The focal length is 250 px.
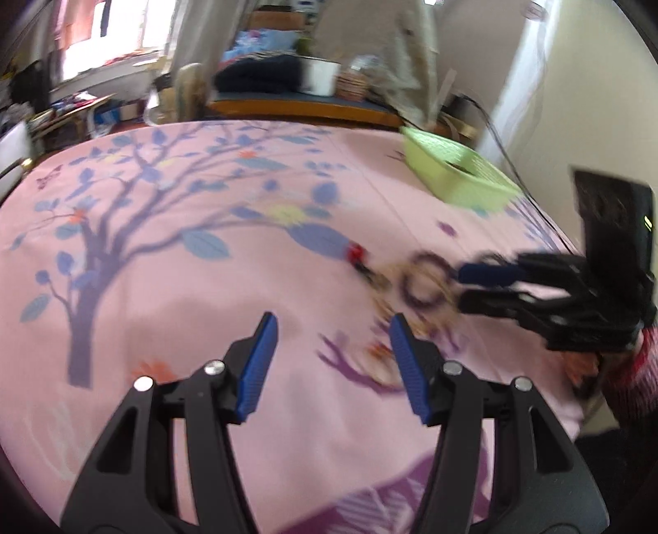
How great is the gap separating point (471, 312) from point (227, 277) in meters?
0.17

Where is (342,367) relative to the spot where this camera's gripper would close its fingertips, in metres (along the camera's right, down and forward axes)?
(0.006, 0.027, 0.006)

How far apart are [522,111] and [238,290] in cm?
88.1

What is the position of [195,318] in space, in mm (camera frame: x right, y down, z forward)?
(-83, 36, 134)

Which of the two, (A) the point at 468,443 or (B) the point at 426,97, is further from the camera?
(B) the point at 426,97

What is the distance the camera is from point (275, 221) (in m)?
0.21

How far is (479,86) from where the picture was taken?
51.8 centimetres

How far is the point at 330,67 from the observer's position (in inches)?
16.58

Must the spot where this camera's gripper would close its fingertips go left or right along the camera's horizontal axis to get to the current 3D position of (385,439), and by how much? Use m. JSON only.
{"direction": "right", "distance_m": 0.029}

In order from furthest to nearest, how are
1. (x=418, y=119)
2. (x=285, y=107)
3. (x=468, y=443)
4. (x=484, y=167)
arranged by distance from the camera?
(x=418, y=119), (x=285, y=107), (x=484, y=167), (x=468, y=443)

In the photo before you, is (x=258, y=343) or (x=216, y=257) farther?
(x=216, y=257)

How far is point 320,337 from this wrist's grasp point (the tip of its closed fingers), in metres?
0.02

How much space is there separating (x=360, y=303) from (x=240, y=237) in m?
0.10

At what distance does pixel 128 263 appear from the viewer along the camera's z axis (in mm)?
144

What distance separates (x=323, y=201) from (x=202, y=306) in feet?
0.50

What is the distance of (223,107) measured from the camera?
1.227 ft

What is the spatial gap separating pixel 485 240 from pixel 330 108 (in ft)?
1.27

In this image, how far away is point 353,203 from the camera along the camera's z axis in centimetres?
25.4

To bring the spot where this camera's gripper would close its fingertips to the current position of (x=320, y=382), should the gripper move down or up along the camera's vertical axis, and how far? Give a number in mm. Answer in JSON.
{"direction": "down", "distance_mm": 33}

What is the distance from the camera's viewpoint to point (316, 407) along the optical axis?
117 millimetres

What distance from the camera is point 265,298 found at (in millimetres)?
156

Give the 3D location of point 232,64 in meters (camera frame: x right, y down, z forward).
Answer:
(-0.199, -0.386, 0.362)

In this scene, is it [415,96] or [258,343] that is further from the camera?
[415,96]

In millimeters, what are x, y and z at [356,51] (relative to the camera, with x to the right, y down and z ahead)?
(64, -562, 510)

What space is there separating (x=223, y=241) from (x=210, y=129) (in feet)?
0.91

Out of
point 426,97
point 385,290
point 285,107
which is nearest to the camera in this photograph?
point 385,290

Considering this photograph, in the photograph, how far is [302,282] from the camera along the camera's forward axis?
0.564 ft
